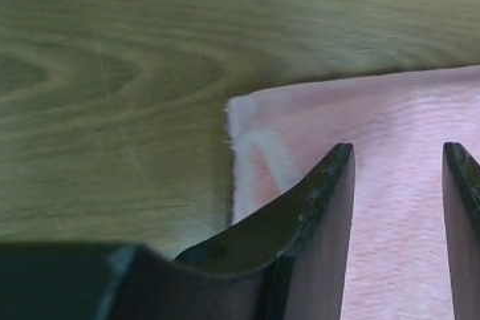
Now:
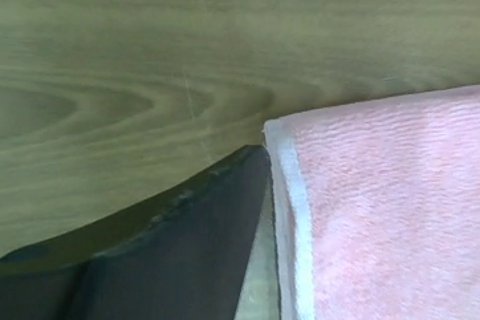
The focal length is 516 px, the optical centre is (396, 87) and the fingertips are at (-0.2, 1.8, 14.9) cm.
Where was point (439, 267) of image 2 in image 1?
[428, 283]
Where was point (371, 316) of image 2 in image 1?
out of view
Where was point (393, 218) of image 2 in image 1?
[382, 224]
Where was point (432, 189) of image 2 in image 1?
[432, 190]
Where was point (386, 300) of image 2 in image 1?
out of view
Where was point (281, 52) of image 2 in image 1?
[234, 10]
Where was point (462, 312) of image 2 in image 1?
out of view
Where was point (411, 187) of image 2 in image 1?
[409, 189]
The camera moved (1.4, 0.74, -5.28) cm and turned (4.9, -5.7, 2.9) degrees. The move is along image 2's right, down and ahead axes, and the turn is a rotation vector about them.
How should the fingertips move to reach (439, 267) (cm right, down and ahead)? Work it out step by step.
Match in image 1: (428, 283)
Lens distortion: small
Corrected for the turn = (428, 283) rotated by (-4.9, 5.7, -2.9) degrees = (494, 335)
Parallax in y = 335 - 267 = 68 px
Pixels from centre = 335 - 87 = 248 px
Depth = (focal length * move down - pixels from centre * move ahead) / parallax = (516 * 0.74 - 248 * (-5.28)) / 68 = (381.84 - (-1309.44)) / 68 = 1691.28 / 68 = 24.9 cm
Right of the camera = (x - centre x) * depth / focal length = (439 - 396) * 24.9 / 516 = 2.1 cm
Down from the camera = (y - centre y) * depth / focal length = (267 - 87) * 24.9 / 516 = 8.7 cm
Offset = (right, down, depth) - fingertips = (2.1, 8.7, 24.9) - (-0.2, 1.8, 14.9) = (2.3, 6.9, 10.0) cm
Between the fingers? no
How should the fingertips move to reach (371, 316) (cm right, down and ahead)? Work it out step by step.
Match in image 1: out of view, so can't triangulate
Depth ~ 23.3 cm
Right of the camera ~ -1.1 cm
Down from the camera ~ 10.5 cm
Offset = (right, down, depth) - fingertips = (-1.1, 10.5, 23.3) - (-0.2, 1.8, 14.9) = (-0.9, 8.7, 8.4) cm
Between the fingers? no
